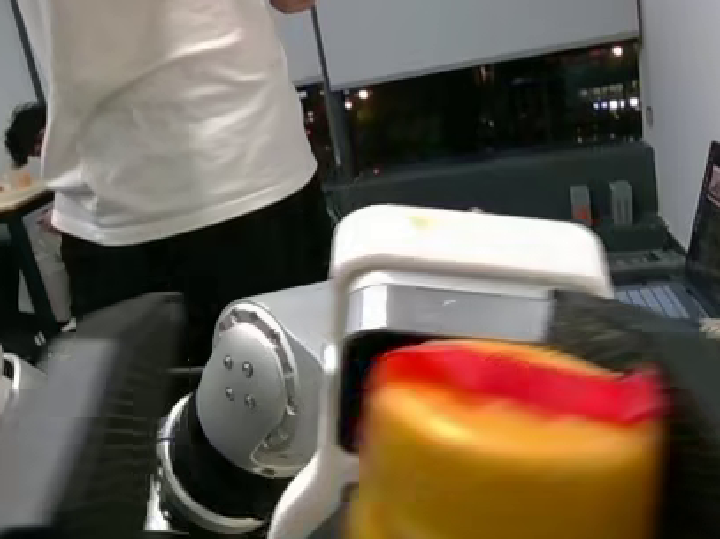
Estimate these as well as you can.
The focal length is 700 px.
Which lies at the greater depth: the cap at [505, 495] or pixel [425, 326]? pixel [425, 326]
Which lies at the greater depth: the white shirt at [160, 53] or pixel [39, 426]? the white shirt at [160, 53]
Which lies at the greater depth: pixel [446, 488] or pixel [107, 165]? pixel [107, 165]
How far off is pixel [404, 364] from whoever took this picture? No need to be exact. 3 inches
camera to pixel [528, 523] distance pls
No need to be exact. 3 inches
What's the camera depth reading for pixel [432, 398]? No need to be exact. 3 inches
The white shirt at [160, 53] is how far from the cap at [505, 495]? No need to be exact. 33 inches
